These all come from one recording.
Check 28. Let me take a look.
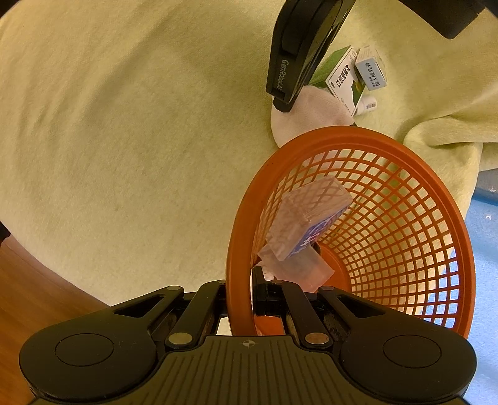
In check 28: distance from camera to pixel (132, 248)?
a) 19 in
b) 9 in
b

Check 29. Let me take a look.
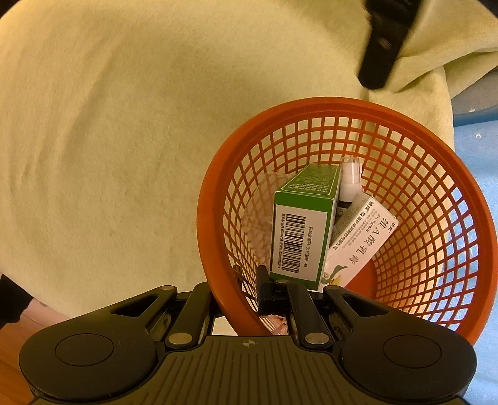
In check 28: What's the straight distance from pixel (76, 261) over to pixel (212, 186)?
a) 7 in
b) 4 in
a

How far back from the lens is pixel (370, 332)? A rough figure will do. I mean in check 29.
2 in.

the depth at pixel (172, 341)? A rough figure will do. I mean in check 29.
2 in.

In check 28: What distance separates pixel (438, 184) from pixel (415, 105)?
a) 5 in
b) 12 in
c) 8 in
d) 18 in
b

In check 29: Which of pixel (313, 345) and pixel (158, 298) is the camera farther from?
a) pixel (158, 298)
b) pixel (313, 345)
a

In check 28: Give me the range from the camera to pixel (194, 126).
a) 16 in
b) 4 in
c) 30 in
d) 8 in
d

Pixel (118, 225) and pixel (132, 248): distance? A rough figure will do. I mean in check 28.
1 in.

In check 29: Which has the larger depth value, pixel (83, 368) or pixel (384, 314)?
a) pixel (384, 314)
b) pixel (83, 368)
a

